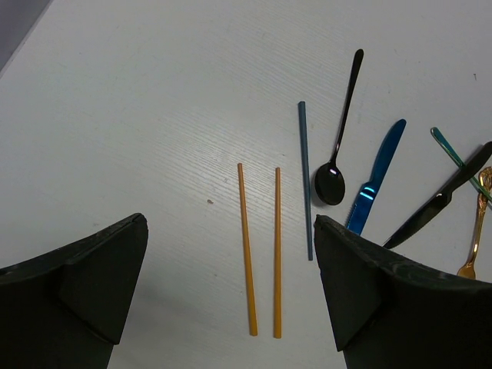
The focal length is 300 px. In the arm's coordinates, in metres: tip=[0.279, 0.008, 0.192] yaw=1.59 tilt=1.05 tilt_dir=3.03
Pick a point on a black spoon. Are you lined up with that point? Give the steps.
Black spoon: pixel (330, 185)
Spot straight below the gripper: (199, 227)
Error right in the picture ≈ 0.145 m
Error up in the picture ≈ 0.046 m
Picture right, in the arm's axes = (cos(yaw), sin(yaw)) = (cos(1.59), sin(1.59)) = (-0.019, 1.000)
Picture up, in the arm's axes = (-sin(yaw), cos(yaw)) = (-1.000, -0.019)
Move = error right * picture right + error up * picture up = 0.145 * (-0.019, 1.000) + 0.046 * (-1.000, -0.019) = (-0.049, 0.144) m
Target = tip + move = (0.279, 0.008) + (-0.049, 0.144) = (0.230, 0.152) m
Distance to move = sqrt((-0.049)^2 + 0.144^2) = 0.152 m
Lined up (within 0.02 m)? 0.152 >= 0.02, so no
